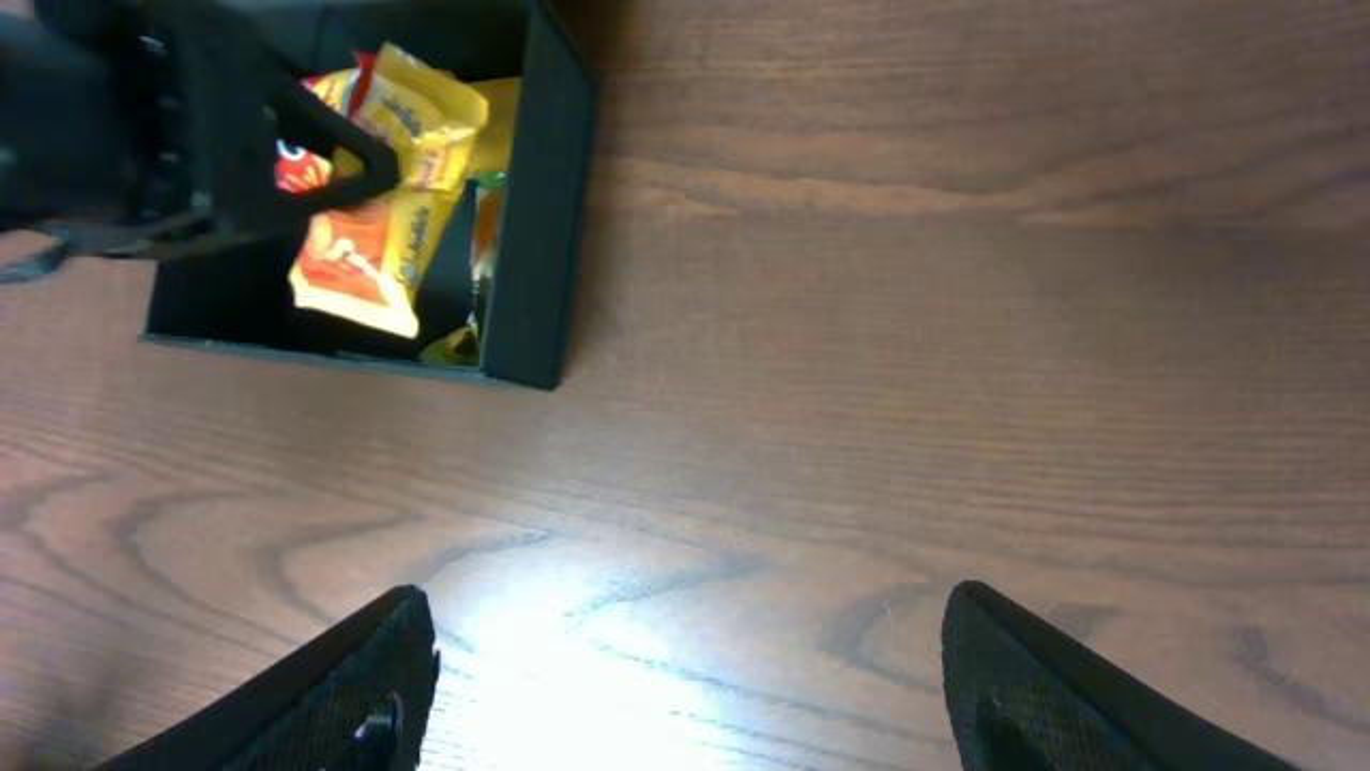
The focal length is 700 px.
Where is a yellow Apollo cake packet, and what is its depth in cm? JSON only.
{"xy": [364, 258], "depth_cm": 27.6}
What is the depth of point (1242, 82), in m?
0.326
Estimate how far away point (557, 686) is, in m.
0.365
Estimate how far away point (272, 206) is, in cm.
22.6
